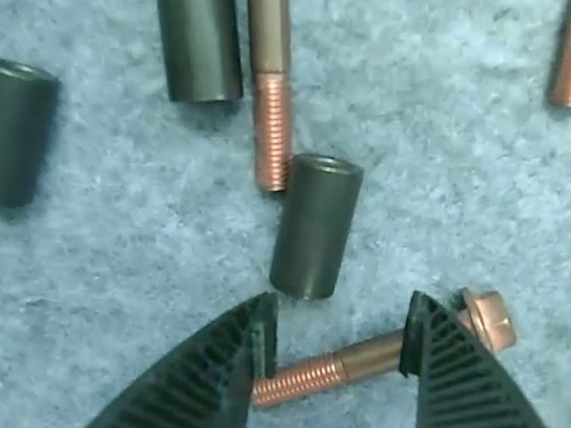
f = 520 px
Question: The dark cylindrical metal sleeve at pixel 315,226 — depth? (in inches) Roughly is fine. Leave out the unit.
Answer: 5

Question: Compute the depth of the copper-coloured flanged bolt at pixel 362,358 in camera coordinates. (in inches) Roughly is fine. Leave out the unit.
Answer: 6

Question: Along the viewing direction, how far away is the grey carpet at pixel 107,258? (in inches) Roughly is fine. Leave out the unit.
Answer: 6

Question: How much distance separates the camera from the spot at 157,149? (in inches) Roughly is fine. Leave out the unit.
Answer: 6

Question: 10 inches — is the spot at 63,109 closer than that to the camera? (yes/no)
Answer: yes

